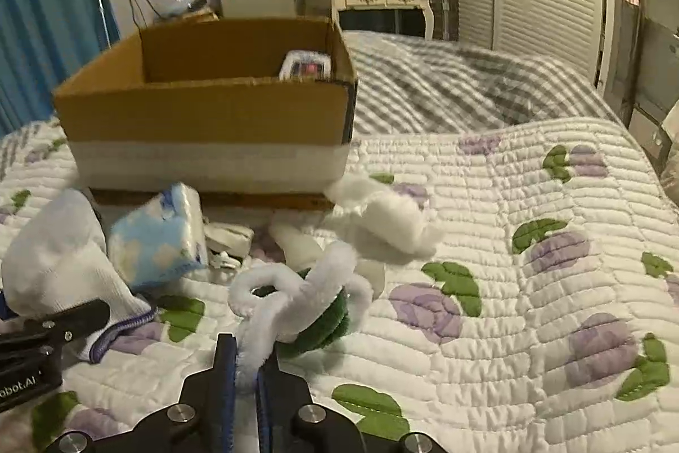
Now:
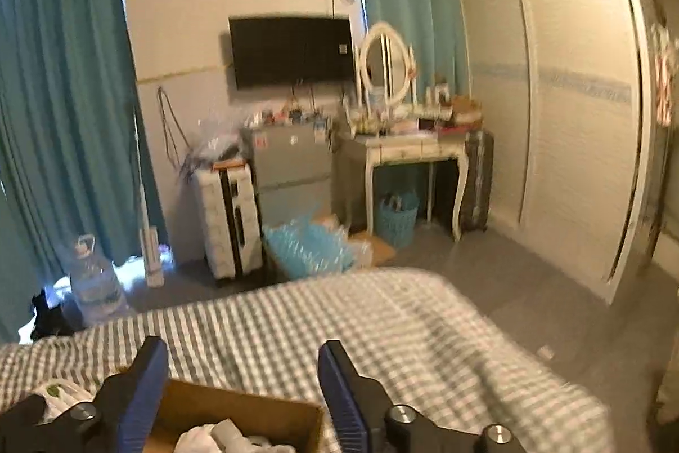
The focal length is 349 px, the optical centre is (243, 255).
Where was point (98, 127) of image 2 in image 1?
[61, 7]
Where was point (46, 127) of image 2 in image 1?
[9, 18]
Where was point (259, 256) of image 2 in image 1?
hidden
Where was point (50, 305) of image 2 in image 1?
hidden
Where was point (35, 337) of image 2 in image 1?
hidden
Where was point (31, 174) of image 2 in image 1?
out of view
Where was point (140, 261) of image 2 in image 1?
hidden
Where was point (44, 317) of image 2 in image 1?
hidden
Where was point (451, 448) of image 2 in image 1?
on the gripper
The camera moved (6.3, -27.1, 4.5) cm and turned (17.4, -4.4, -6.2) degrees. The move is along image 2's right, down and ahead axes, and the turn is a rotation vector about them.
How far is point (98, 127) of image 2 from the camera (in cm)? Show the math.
In image 1: (61, 7)
Lens distortion: too large to triangulate
Estimated depth ≈ 179.7 cm
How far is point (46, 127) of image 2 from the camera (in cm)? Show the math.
In image 1: (9, 18)
Lens distortion: too large to triangulate
Estimated depth ≈ 170.2 cm
